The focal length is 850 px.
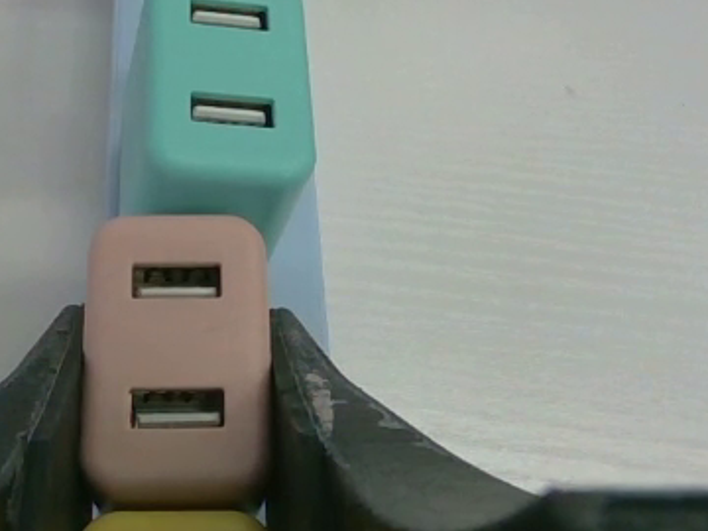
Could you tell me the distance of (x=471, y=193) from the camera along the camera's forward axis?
0.732ft

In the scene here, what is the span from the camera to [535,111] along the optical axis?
238 mm

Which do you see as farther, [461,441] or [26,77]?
[26,77]

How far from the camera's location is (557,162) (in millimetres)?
231

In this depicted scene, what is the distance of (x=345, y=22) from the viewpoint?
0.797 feet

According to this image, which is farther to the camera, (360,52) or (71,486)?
(360,52)

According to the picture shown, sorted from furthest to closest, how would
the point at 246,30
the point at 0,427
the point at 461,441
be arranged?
the point at 461,441
the point at 246,30
the point at 0,427

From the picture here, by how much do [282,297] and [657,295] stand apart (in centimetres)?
9.9

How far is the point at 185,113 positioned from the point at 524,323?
0.114 m

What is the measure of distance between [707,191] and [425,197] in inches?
2.82

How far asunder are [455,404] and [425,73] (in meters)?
0.093

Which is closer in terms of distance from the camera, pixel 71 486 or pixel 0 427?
pixel 0 427

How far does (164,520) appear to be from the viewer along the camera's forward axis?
0.104m

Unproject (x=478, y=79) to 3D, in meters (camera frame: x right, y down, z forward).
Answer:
(0.033, -0.051, 0.240)

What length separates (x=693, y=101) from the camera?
0.247 metres

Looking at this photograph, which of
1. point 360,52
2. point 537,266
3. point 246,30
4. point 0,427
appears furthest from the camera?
point 360,52

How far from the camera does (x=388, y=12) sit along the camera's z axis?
0.247 metres

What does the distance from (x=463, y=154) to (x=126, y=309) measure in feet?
0.439

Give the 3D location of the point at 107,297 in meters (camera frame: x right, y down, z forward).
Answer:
(-0.034, 0.005, 0.113)

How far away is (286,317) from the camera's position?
0.436ft

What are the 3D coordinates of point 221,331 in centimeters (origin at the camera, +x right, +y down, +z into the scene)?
(-1.8, 0.9, 11.4)

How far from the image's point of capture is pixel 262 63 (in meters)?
0.127

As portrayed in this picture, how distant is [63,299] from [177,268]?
0.087 m
